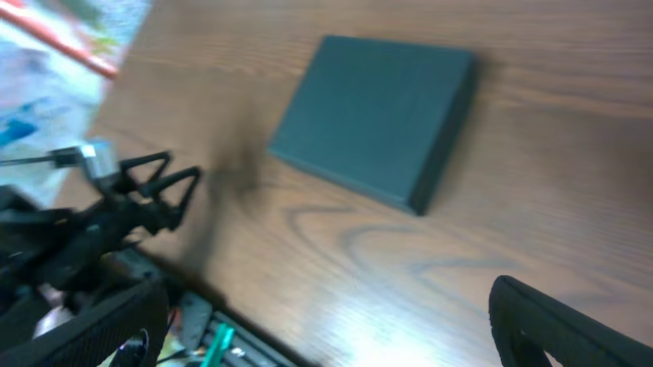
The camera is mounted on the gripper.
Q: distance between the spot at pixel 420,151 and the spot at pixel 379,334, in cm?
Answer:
approx. 22.2 cm
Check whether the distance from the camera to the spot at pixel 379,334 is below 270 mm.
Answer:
no
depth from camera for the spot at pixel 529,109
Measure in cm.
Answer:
approx. 38.6 cm
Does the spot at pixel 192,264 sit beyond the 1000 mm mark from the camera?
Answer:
no
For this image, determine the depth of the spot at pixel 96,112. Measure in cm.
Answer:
approx. 86.8 cm
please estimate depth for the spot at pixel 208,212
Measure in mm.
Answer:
approx. 574 mm
